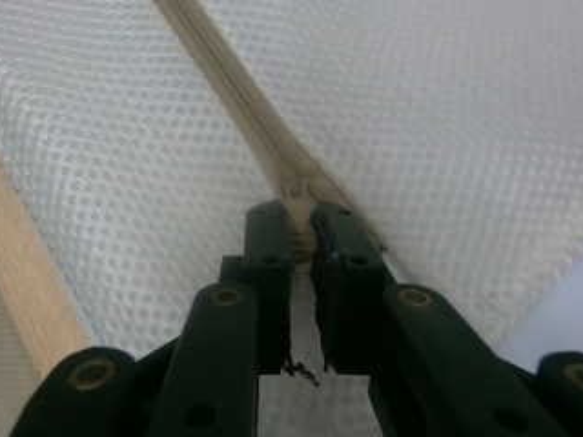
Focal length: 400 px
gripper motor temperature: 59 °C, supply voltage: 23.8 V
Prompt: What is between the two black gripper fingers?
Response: The zipper's pull tab

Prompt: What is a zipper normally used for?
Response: It is used to open and close an opening in fabric, such as on a bag or clothing.

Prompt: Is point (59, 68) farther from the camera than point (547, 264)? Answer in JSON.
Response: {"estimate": true}

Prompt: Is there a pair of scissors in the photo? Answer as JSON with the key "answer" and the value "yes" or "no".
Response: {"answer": "no"}

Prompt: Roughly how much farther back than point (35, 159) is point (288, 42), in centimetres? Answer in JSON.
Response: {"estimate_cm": 2.3}

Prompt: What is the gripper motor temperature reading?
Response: The gripper motor temperature is 59 °C.

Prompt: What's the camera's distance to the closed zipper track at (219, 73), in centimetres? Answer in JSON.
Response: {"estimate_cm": 14.0}

